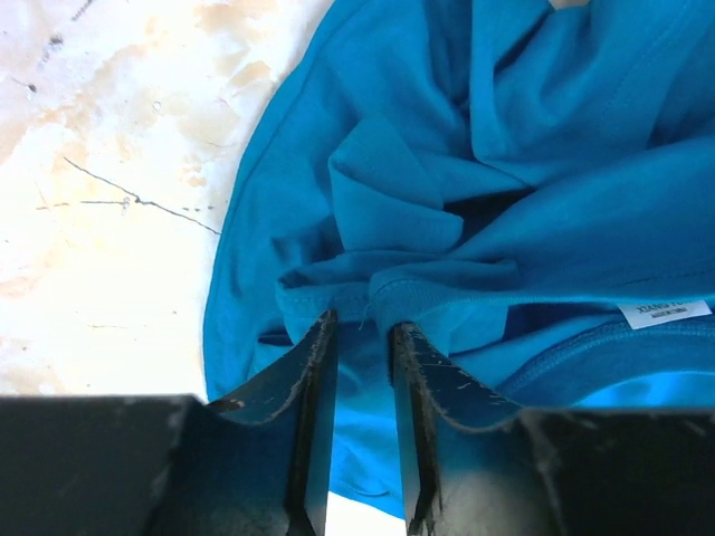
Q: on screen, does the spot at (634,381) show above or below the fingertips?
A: Below.
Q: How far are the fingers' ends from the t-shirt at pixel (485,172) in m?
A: 0.071
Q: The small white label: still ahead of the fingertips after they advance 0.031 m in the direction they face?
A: Nope.
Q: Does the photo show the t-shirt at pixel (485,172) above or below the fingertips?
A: Above.
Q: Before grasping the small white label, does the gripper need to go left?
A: Nope.
